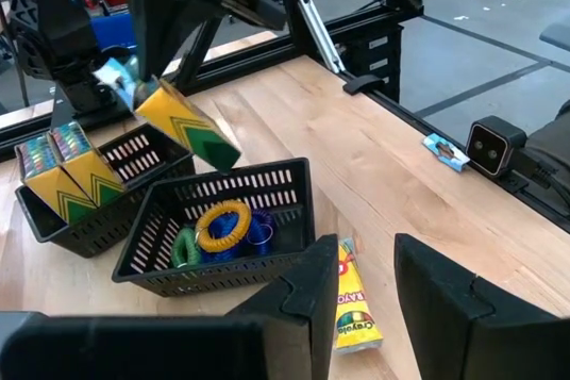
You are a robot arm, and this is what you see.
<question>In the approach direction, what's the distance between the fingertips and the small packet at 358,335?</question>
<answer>3.6 in</answer>
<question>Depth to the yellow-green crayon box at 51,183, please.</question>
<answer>12.0 in</answer>
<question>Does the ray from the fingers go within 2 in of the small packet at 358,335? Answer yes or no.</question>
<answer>no</answer>
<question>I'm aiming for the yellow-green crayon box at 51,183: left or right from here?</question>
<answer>left</answer>
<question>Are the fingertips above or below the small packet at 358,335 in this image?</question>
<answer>above</answer>
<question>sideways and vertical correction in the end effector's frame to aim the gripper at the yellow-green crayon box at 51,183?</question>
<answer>10.5 in left / 1.7 in down</answer>
